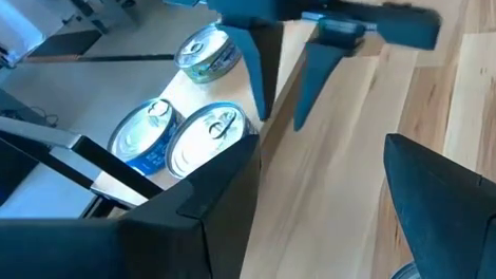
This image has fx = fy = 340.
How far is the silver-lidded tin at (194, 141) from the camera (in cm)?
33.3
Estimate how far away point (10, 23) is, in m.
4.26
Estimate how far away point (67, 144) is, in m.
0.20
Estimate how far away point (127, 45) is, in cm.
326.5
